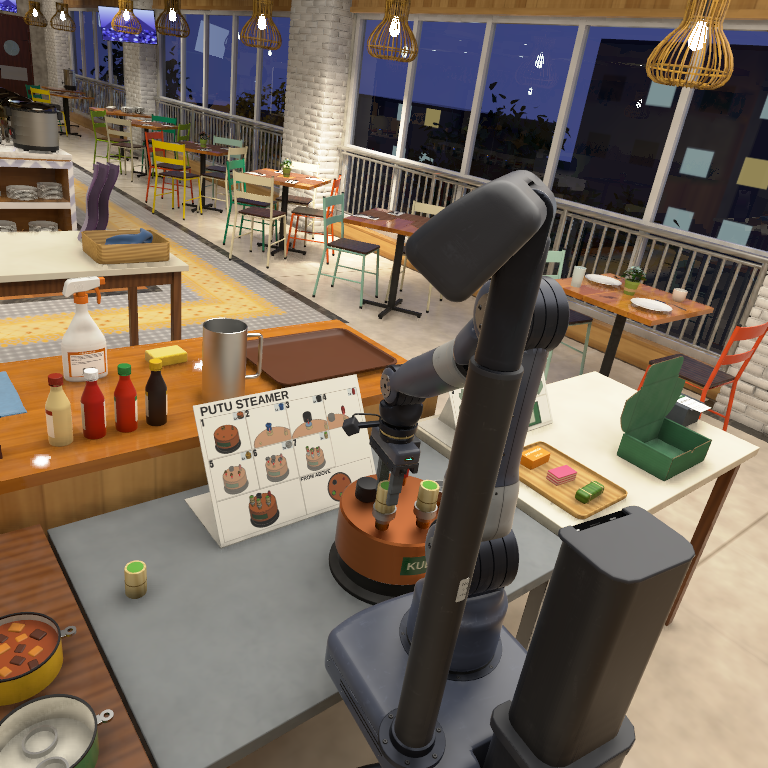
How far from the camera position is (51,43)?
1461.0 centimetres

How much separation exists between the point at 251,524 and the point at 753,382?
3807mm

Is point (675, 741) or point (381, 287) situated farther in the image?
point (381, 287)

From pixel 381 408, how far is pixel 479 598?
1.155 feet

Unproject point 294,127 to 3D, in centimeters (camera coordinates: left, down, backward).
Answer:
(107.3, -307.6, -759.6)

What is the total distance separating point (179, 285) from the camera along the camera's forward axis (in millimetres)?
3026

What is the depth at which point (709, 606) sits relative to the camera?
2.506 meters

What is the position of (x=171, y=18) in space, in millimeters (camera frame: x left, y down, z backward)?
(2729, -4693, -8134)

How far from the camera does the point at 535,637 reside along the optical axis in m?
0.736

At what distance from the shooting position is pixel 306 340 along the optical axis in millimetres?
2100

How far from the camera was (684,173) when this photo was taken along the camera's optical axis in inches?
1188.55

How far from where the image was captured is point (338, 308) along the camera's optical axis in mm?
5208

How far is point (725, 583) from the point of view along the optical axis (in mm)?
2650

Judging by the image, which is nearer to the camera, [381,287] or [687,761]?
[687,761]

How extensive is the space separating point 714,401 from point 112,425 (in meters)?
4.215

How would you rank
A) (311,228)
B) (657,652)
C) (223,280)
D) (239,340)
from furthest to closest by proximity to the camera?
(311,228)
(223,280)
(657,652)
(239,340)

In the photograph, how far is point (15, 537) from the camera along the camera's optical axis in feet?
4.073

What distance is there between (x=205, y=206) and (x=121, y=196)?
3.562 ft

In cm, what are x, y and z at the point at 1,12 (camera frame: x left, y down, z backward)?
(862.3, -837.5, -1428.1)

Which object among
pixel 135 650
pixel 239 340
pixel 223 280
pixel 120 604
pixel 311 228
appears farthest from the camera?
pixel 311 228

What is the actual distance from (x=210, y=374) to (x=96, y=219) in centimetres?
195.0

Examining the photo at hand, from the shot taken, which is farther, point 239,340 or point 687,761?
point 687,761

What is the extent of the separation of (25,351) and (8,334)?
11.65 inches
